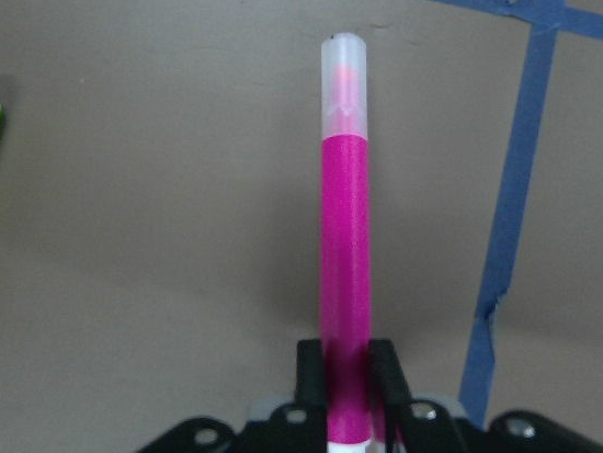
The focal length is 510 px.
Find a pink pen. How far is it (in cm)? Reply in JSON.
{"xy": [344, 320], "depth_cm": 15.0}
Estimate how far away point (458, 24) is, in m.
0.19
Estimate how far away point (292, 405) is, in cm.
11.6
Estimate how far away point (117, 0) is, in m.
0.19
